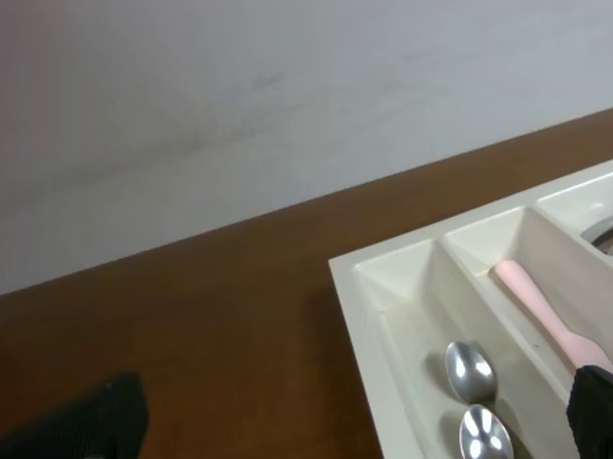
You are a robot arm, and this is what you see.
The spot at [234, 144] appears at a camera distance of 60.0 centimeters.
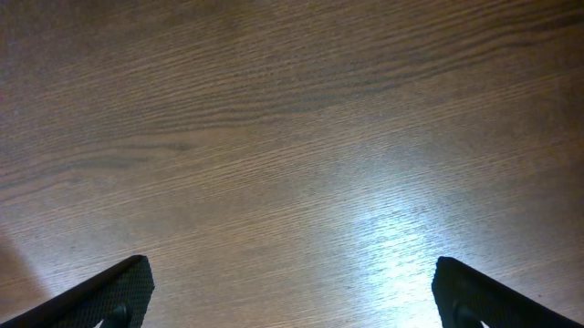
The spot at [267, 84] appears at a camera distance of 22.0 centimeters.
